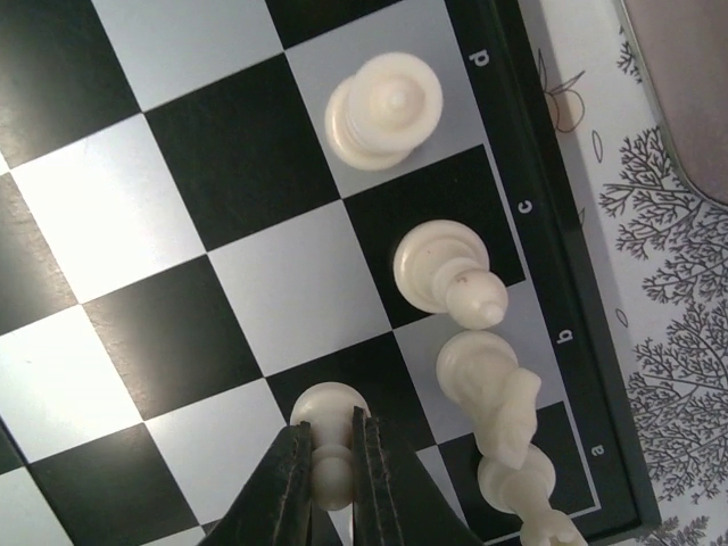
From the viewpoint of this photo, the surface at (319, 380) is 0.113 m away.
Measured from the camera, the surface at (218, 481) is 0.118 m away.
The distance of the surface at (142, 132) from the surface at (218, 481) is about 0.084 m.
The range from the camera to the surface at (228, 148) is 0.100 m.
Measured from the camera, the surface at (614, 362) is 0.118 m away.
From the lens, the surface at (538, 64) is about 0.117 m away.
